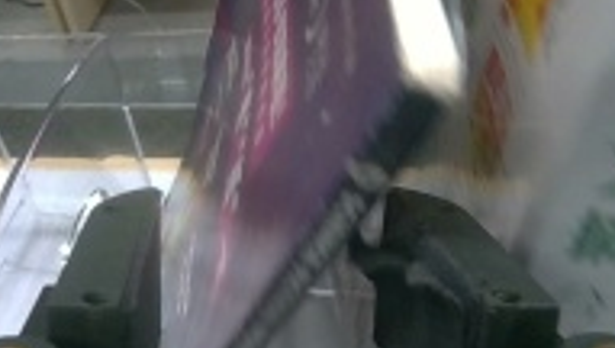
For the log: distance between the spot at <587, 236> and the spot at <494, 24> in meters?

roughly 0.045 meters

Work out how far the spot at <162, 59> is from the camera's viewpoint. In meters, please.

roughly 0.308 meters

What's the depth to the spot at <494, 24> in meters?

roughly 0.123 meters

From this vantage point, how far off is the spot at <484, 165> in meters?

roughly 0.100 meters

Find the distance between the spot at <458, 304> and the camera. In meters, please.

roughly 0.077 meters

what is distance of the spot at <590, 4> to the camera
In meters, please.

roughly 0.086 meters

